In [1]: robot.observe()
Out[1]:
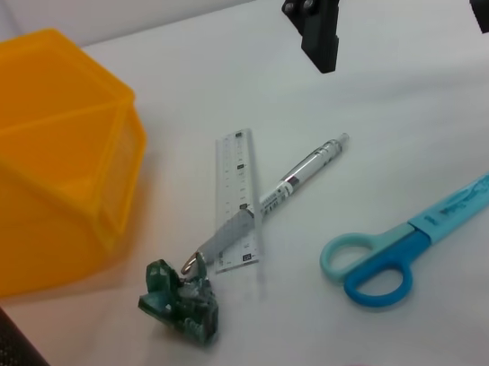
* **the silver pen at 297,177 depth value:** 36.0cm
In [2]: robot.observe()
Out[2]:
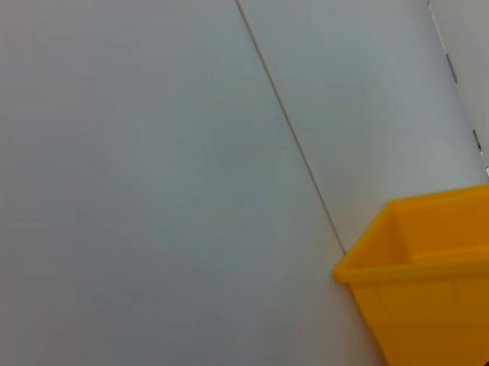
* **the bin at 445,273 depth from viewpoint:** 40.5cm
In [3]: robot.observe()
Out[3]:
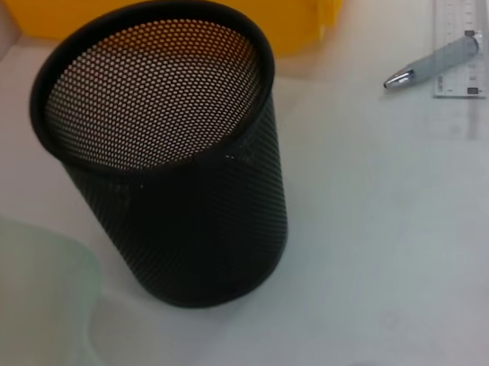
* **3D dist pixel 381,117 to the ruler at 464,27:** 7.6cm
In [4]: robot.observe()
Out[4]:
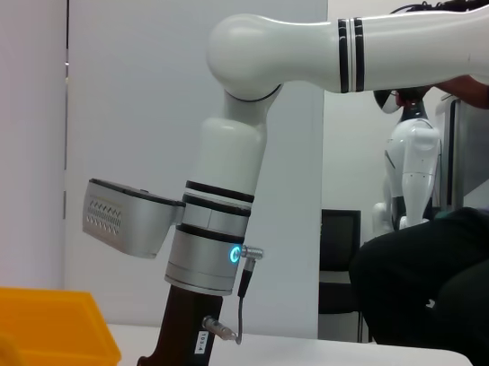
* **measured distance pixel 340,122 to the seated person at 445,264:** 167.7cm
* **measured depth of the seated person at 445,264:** 119.7cm
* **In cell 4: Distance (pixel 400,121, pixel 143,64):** 151.4cm
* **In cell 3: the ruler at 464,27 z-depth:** 31.2cm
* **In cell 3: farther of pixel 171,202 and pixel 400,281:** Pixel 400,281
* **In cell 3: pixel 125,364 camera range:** 23.2cm
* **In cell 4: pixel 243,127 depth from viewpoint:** 50.1cm
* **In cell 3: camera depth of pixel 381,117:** 29.3cm
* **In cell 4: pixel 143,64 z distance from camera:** 83.7cm
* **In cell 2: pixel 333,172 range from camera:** 50.2cm
